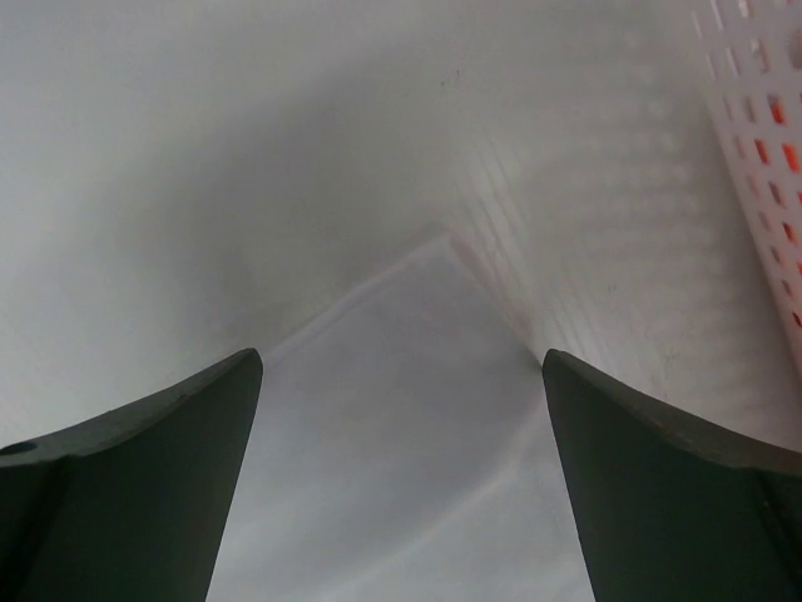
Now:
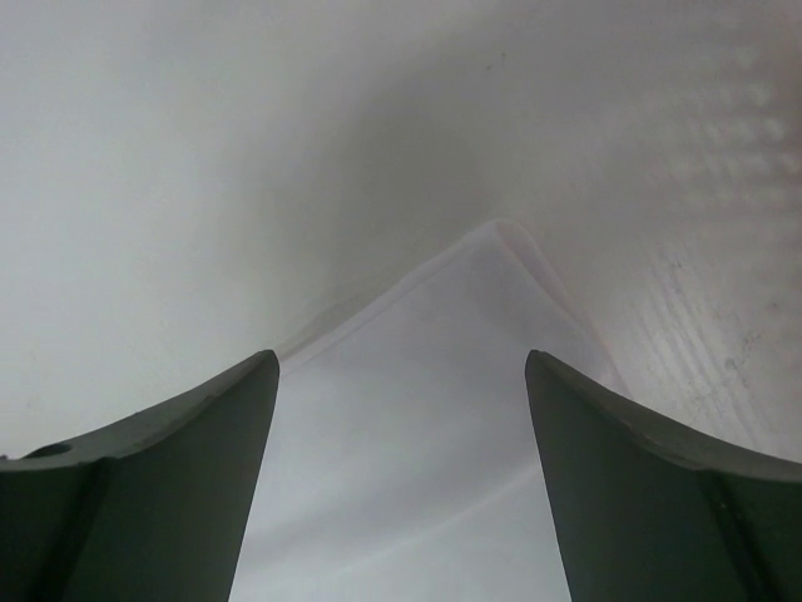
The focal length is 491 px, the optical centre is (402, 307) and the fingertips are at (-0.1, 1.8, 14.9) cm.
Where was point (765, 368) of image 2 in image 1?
[683, 383]
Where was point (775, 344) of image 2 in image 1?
[690, 362]
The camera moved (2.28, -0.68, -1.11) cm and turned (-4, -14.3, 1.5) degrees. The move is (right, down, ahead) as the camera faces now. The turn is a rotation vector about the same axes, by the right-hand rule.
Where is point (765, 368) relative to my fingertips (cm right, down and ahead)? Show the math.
Same point in image 1: (683, 383)
Lens distortion: small
Without the rotation = (683, 383) rotated by (4, 14.3, -1.5) degrees = (876, 349)
Shift in x = 876 - 765 = 111 px
Pixels from centre = 876 - 402 = 474 px
Depth = (focal length * move right - pixels from centre * move ahead) / shift = (491 * 2.28 - 474 * (-1.11)) / 111 = (1119.48 - (-526.14)) / 111 = 1645.62 / 111 = 14.8 cm
Right of the camera: about 11.1 cm
Down from the camera: about 1.9 cm
Offset = (right, down, depth) - fingertips = (11.1, 1.9, 14.8) - (-0.1, 1.8, 14.9) = (11.2, 0.1, -0.1) cm
Would closing now pinch that exact spot? no
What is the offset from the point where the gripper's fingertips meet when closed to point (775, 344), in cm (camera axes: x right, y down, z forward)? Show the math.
Same point in image 1: (690, 362)
Lens distortion: small
Without the rotation = (690, 362) rotated by (4, 14.3, -1.5) degrees = (887, 324)
Shift in x = 887 - 775 = 112 px
Pixels from centre = 887 - 402 = 485 px
Depth = (focal length * move right - pixels from centre * move ahead) / shift = (491 * 2.28 - 485 * (-1.11)) / 112 = (1119.48 - (-538.35)) / 112 = 1657.83 / 112 = 14.8 cm
Right of the camera: about 11.4 cm
Down from the camera: about 1.1 cm
Offset = (right, down, depth) - fingertips = (11.4, 1.1, 14.8) - (-0.1, 1.8, 14.9) = (11.5, -0.7, -0.1) cm
Would closing now pinch that exact spot? no
